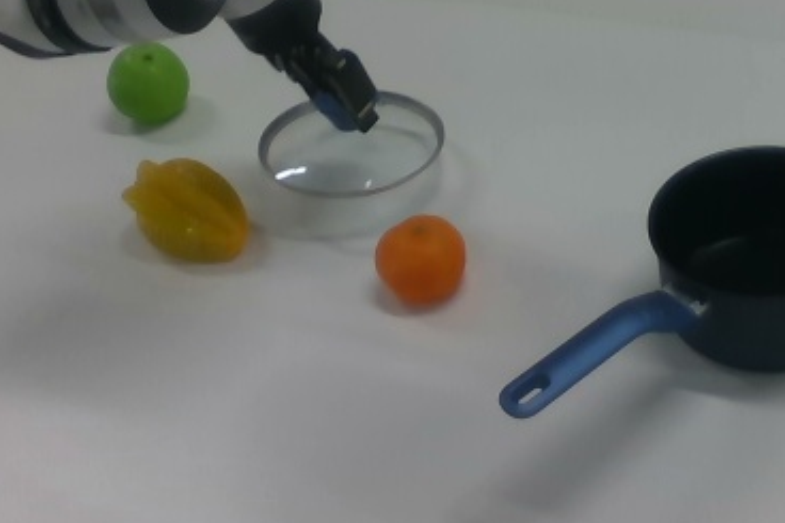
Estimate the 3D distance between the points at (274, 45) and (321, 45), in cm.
4.2
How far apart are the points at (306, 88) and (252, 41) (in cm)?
12.6
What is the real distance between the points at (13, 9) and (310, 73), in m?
0.264
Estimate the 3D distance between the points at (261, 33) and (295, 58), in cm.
5.4
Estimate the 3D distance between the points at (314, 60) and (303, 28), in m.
0.031
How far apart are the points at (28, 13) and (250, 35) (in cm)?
18.8
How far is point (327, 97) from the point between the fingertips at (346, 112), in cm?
3.1
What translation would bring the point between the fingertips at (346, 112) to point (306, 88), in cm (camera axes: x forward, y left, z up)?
-0.2, 3.7, 2.1
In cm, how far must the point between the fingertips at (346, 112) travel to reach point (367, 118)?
4.7
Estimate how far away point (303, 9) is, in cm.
105.9
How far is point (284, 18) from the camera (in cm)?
104.8
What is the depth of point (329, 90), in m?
1.108
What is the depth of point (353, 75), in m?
1.085
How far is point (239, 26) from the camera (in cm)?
104.7
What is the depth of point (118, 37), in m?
0.921
